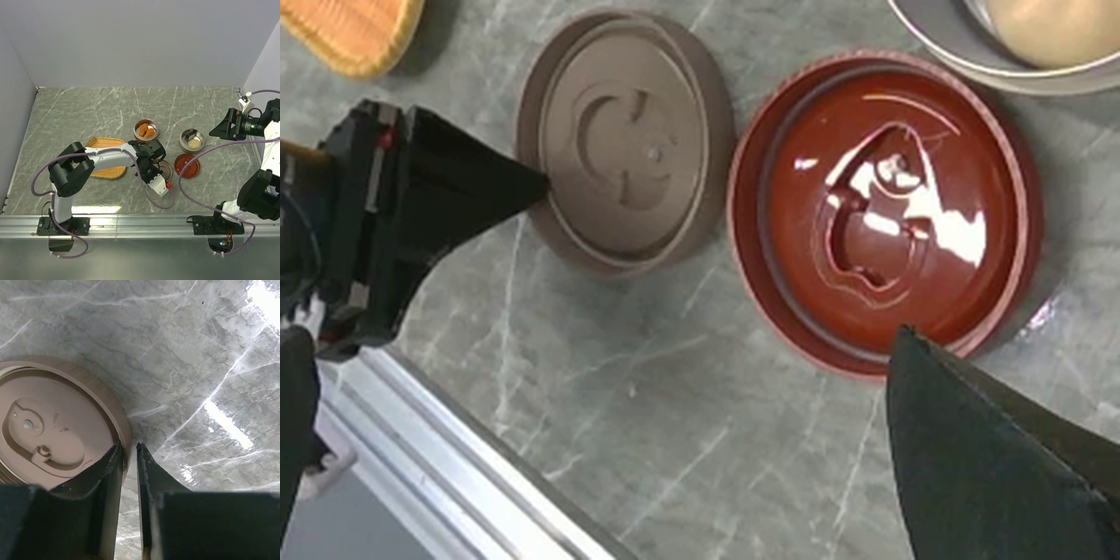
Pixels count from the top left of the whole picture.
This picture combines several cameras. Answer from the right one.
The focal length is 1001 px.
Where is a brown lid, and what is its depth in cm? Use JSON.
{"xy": [626, 137], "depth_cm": 44.2}
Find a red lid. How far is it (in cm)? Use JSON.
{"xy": [880, 213], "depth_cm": 36.1}
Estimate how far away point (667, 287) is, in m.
0.440
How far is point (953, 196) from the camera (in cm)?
33.7
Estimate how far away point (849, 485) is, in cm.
38.5
